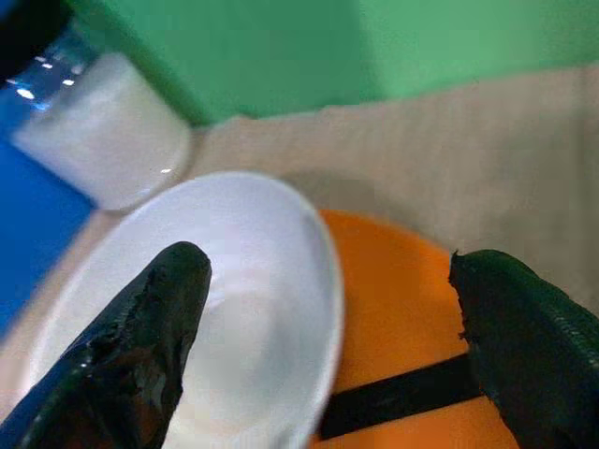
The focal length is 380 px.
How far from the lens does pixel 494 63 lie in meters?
0.226

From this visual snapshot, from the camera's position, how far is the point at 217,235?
0.663ft

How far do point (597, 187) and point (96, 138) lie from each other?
30.8cm

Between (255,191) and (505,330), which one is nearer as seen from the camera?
(505,330)

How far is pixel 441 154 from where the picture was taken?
0.750 ft

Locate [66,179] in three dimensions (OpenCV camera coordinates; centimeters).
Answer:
(-18.6, -3.3, 30.1)

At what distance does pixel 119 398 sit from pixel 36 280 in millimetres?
330

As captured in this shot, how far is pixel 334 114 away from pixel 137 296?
245 mm

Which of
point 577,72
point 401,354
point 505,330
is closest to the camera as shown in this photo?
point 505,330

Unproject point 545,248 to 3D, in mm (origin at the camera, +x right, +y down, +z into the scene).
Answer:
(115, 13, 176)

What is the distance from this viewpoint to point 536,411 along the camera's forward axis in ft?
0.224

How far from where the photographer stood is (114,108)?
0.274 m

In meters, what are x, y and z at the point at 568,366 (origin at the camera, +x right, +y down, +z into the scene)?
(0.043, 0.023, 0.061)

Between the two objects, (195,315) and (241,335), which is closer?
(195,315)

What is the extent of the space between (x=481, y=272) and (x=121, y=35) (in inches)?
12.10

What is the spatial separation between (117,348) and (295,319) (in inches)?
5.14

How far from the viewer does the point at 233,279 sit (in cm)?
21.1

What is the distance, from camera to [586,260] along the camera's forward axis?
0.167 metres

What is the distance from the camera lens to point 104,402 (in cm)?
5.9

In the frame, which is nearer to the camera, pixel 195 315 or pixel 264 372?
pixel 195 315

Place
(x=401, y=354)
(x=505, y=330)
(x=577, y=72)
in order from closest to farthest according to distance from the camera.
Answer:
1. (x=505, y=330)
2. (x=401, y=354)
3. (x=577, y=72)

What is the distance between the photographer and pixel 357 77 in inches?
10.36

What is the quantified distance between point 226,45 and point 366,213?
0.524 feet
